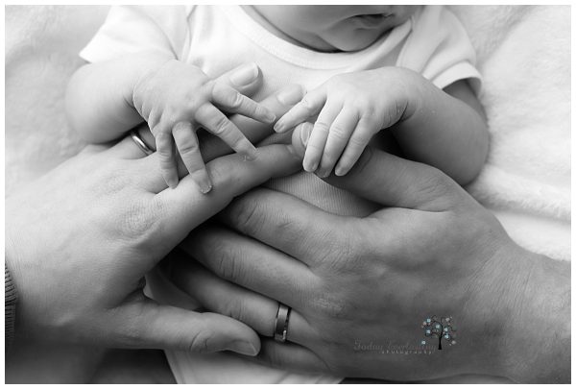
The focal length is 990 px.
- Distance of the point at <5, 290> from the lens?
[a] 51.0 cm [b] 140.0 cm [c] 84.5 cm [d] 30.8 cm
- a
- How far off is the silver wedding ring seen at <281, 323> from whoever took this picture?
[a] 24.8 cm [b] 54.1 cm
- b
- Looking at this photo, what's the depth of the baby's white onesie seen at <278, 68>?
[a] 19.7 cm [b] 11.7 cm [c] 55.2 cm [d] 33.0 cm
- c
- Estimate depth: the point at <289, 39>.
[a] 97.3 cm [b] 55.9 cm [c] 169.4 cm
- b
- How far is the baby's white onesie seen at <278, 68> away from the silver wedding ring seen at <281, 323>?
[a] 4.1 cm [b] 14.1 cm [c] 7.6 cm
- b
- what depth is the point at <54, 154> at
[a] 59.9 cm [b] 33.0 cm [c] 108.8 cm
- a
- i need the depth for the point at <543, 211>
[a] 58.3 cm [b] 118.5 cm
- a
